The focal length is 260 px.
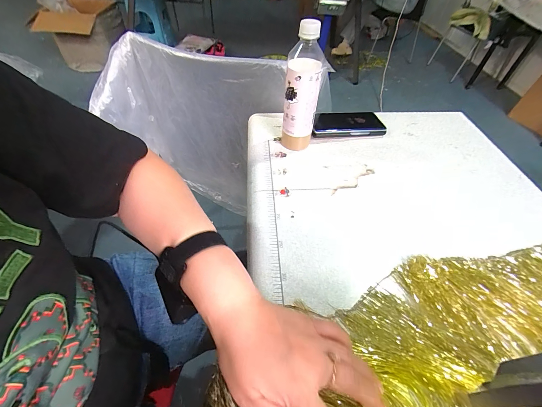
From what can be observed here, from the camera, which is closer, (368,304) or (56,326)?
(56,326)

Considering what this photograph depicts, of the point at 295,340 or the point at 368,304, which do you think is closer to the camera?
the point at 295,340

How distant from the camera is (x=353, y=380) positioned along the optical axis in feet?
0.732

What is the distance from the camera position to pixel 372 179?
474mm

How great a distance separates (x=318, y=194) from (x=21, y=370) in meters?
0.397

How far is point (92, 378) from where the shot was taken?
10.37 inches

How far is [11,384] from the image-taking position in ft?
0.581

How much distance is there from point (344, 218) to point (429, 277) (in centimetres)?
13.8

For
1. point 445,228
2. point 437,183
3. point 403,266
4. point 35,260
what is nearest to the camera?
point 35,260

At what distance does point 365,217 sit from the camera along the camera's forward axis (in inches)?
16.53

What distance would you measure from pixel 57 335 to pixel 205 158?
2.172ft

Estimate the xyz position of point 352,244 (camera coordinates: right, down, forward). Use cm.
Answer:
(12.1, 6.1, 38.8)

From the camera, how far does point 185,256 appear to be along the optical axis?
0.865 ft

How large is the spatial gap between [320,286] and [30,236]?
30.2cm

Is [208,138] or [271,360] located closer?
[271,360]

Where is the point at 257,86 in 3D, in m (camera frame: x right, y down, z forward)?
(-0.032, -0.267, 0.584)

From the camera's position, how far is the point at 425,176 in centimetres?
48.4

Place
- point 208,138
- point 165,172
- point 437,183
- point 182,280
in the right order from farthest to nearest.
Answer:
point 208,138 > point 437,183 > point 165,172 > point 182,280

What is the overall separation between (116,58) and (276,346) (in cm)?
70.9

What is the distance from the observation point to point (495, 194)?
46.2 centimetres

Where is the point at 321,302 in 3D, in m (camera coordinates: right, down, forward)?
(0.064, 0.125, 0.329)

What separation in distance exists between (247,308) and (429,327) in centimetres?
22.5

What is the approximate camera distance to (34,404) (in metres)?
0.206
